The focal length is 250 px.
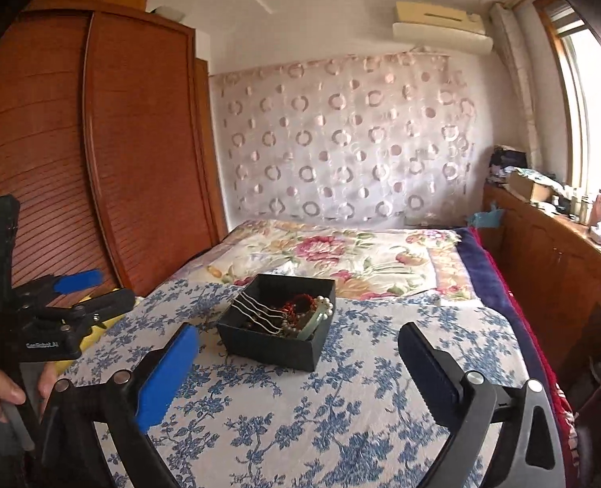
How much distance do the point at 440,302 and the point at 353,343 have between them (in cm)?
44.0

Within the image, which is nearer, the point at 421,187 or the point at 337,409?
the point at 337,409

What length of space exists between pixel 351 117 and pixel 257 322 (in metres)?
1.97

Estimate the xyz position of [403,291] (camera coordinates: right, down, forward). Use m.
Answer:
(0.385, 0.174, 0.847)

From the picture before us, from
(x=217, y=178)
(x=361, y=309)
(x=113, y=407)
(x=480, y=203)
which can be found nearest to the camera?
(x=113, y=407)

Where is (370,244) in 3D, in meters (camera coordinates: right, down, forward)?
(0.368, 0.001, 1.266)

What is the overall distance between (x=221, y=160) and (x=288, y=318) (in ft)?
7.58

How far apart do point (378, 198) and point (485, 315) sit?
186.5cm

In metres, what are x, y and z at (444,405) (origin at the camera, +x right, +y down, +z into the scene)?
(0.049, 0.053, 0.059)

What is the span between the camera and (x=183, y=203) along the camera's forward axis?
1219 millimetres

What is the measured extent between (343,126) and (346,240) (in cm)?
112.8

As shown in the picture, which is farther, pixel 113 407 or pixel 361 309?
pixel 361 309

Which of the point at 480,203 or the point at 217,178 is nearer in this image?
the point at 480,203

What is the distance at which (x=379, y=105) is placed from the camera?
5.670ft

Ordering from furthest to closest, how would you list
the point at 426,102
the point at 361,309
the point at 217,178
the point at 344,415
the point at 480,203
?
1. the point at 217,178
2. the point at 480,203
3. the point at 426,102
4. the point at 361,309
5. the point at 344,415

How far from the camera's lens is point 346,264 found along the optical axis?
3.586 feet

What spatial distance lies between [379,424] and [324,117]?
6.968ft

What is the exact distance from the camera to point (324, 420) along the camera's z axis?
206mm

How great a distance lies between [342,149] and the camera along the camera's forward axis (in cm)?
196.7

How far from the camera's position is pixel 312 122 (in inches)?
76.37

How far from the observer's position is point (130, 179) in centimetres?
85.5

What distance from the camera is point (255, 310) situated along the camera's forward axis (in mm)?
357

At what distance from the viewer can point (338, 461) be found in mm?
159
